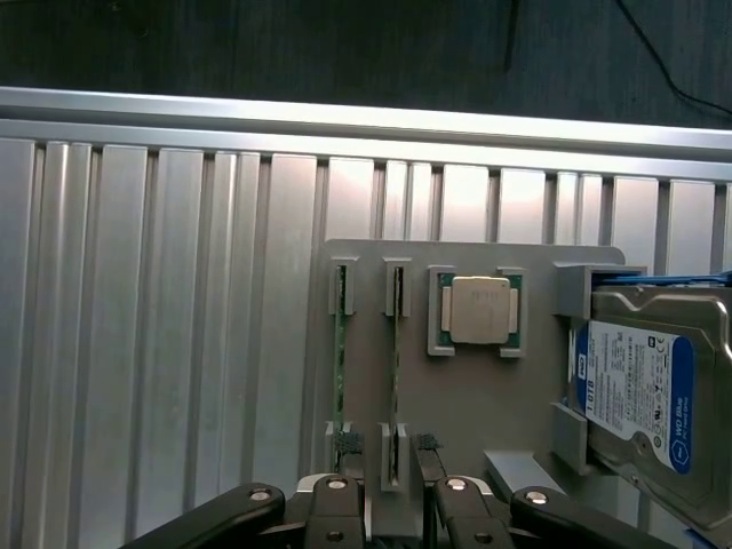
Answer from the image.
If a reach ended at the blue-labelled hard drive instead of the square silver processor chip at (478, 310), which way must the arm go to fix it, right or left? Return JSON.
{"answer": "left"}
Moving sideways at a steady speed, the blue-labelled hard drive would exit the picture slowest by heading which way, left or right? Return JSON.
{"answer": "left"}
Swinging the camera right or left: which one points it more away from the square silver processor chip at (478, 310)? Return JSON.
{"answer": "left"}
